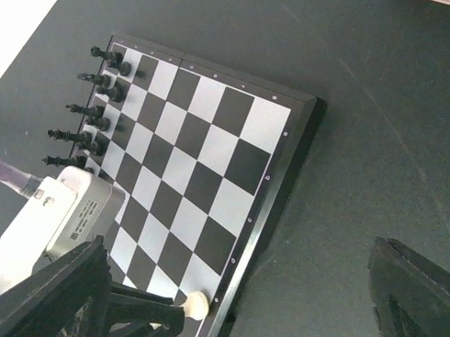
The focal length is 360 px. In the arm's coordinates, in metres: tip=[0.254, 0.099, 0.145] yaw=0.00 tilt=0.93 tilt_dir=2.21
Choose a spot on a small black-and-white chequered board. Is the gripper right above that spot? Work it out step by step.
Small black-and-white chequered board: pixel (205, 138)
Where the gripper would land: (393, 241)
Error right in the picture: about -0.130 m
Error up in the picture: about 0.076 m
Picture right, in the arm's axes = (cos(yaw), sin(yaw)) = (cos(0.00), sin(0.00)) = (1.000, 0.000)
Picture up, in the arm's axes = (-sin(yaw), cos(yaw)) = (0.000, 1.000)
Move = error right * picture right + error up * picture up = -0.130 * (1.000, 0.000) + 0.076 * (0.000, 1.000) = (-0.130, 0.076) m
New position = tip + move = (0.254, 0.099) + (-0.130, 0.076) = (0.124, 0.175) m
Distance to move = sqrt((-0.130)^2 + 0.076^2) = 0.151 m
Lined up (within 0.02 m)? 0.151 >= 0.02, so no
